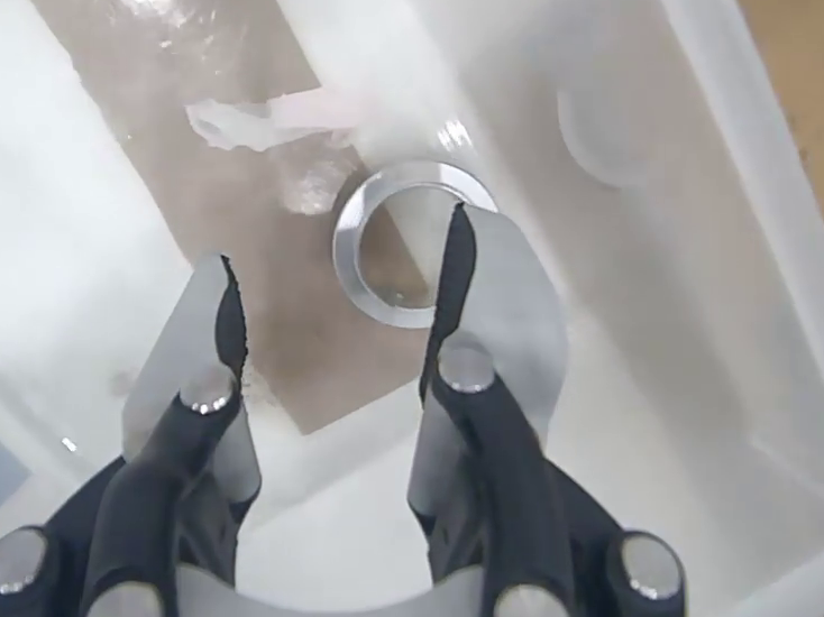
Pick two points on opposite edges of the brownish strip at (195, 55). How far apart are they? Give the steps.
Actual span ≈ 5.7 cm
Endpoints: (104, 112), (277, 4)
Span in the image = √((277 - 104)² + (112 - 4)²) = 204 px
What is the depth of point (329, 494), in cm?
19.5
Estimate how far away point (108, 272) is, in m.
0.16
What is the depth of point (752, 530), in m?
0.10
